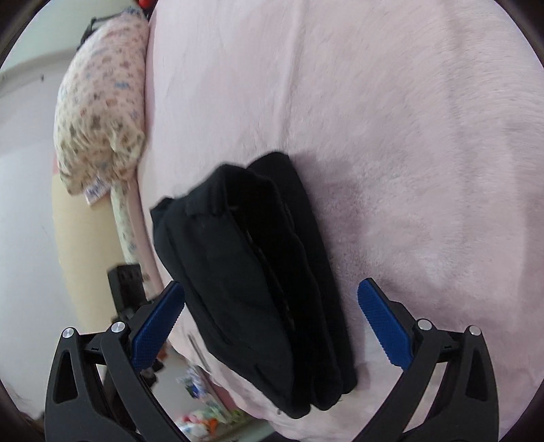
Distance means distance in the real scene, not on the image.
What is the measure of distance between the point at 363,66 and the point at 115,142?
587 mm

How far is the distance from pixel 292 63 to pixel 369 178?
101 mm

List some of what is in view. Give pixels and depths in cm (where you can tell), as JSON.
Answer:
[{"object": "pants", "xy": [251, 272]}, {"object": "floral pillow", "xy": [102, 112]}, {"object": "pink bed cover", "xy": [408, 136], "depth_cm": 8.3}]

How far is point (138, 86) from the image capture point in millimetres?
428

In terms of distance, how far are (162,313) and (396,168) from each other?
13.8 centimetres

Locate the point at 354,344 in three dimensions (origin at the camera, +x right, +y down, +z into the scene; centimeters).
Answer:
(6.5, 9.6, 13.5)

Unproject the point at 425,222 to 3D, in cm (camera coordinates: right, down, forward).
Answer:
(8.0, 0.0, 8.7)

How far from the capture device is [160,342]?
0.250ft

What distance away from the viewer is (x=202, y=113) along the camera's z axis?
23.2 cm

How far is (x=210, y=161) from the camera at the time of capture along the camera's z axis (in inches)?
9.30

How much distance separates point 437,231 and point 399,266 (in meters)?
0.031

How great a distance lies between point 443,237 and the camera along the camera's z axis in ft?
0.266

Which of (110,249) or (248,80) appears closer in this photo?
(248,80)

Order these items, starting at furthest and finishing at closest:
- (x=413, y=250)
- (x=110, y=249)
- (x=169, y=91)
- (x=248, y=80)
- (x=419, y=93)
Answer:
(x=110, y=249)
(x=169, y=91)
(x=248, y=80)
(x=413, y=250)
(x=419, y=93)

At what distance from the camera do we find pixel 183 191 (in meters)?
0.325

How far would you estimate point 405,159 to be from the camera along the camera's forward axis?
8.8cm

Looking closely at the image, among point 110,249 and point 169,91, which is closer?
point 169,91

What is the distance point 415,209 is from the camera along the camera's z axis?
0.090 meters
